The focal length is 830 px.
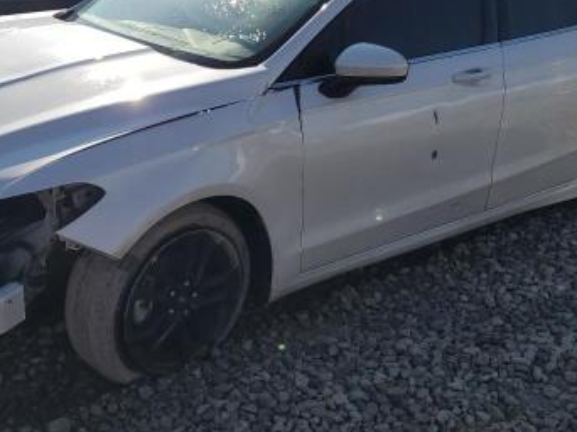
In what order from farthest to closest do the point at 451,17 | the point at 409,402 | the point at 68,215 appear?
1. the point at 451,17
2. the point at 409,402
3. the point at 68,215

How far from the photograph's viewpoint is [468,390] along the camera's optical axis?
3291mm

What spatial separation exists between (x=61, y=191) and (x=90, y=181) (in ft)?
0.36

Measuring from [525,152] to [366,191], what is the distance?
1.14 m

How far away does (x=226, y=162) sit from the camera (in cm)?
297

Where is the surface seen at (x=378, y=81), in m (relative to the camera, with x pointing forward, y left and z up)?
(3.31, -0.36, 0.54)

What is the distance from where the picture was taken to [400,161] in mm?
3578

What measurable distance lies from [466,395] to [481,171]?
3.93 ft

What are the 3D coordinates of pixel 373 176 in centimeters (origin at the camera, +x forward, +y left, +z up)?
(350, -36, 17)

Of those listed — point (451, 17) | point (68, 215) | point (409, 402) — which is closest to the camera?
point (68, 215)

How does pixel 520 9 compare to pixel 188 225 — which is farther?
pixel 520 9

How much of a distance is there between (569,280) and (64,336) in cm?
249

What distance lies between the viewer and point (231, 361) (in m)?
3.36

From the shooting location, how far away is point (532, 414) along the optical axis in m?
3.18

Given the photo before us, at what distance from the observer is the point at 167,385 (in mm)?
3166

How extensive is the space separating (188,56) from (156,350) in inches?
45.6

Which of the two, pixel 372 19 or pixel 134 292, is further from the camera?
pixel 372 19

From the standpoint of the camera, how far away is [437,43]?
3.75 meters

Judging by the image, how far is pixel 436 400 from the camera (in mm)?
3215

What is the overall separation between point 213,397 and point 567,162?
247cm

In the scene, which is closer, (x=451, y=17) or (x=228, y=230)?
(x=228, y=230)

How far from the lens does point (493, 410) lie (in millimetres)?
3189

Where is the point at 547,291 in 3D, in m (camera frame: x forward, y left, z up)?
(4.15, -1.27, -0.36)
